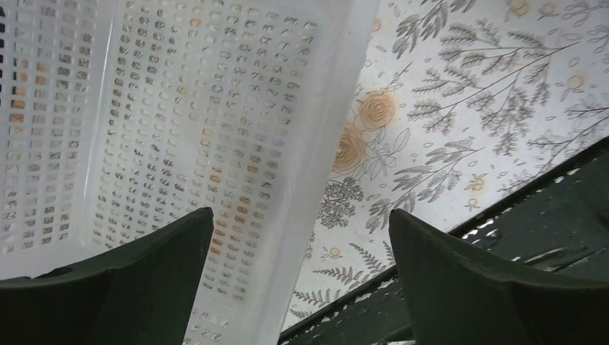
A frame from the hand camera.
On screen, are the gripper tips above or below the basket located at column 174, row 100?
below
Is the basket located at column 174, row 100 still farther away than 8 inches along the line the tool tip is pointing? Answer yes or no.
no
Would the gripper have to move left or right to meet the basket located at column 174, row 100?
left
